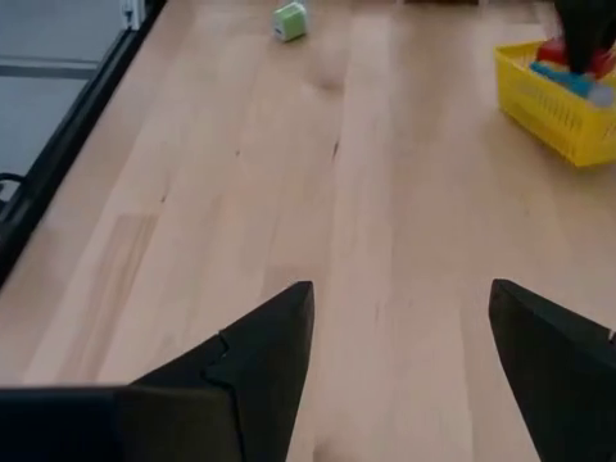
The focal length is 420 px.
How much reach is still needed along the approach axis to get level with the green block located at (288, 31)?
41.8 cm
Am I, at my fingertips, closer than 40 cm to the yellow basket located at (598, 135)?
Yes
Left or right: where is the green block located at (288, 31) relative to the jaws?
Left
